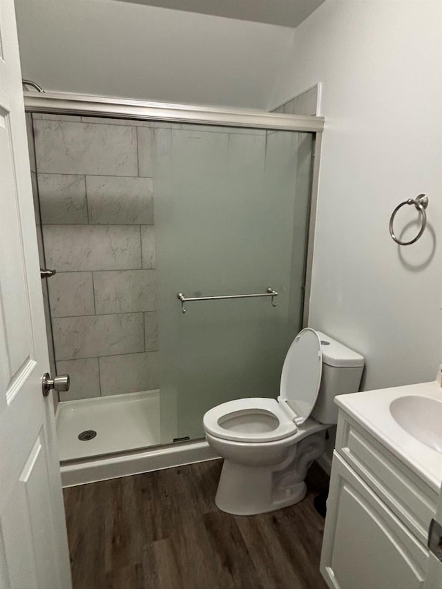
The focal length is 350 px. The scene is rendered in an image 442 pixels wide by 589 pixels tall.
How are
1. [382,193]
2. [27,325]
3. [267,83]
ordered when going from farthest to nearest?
[267,83]
[382,193]
[27,325]

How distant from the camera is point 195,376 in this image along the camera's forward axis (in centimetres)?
207

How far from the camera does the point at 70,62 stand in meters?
1.96

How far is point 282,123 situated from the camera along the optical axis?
184 cm

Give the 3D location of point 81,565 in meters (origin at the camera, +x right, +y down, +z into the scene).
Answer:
(-0.58, 1.13, 1.46)

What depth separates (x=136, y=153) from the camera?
7.98 ft

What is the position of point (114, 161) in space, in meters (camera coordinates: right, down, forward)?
(-0.73, -0.91, 2.40)

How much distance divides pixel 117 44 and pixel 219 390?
2.06 metres

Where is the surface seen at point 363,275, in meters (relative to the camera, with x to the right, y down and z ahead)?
(0.67, -0.09, 1.63)

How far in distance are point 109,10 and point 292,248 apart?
1.56 meters

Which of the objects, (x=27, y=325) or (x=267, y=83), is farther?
(x=267, y=83)

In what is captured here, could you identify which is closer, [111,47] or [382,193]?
[382,193]

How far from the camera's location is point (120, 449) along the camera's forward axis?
2.06 metres

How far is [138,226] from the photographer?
2.53 meters

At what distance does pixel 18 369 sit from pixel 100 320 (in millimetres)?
1858

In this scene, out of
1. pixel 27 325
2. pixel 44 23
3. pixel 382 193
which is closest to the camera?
pixel 27 325

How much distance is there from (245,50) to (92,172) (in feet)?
4.04

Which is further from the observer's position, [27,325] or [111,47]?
[111,47]

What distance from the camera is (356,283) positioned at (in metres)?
1.68

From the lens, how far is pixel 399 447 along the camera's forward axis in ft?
3.08

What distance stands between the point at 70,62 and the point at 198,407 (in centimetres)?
211

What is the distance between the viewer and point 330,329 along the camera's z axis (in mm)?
1918

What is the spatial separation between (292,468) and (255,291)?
0.97 m
